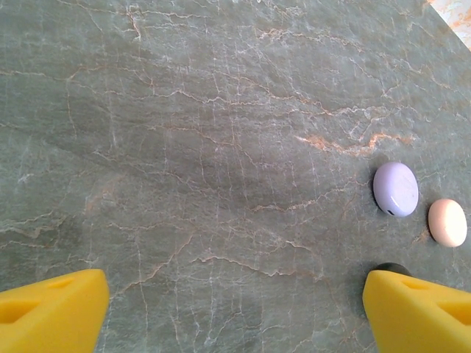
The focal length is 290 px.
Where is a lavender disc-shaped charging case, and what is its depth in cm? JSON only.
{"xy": [394, 182], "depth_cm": 24.6}
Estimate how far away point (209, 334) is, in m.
0.158
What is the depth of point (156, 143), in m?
0.162
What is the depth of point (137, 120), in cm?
15.8
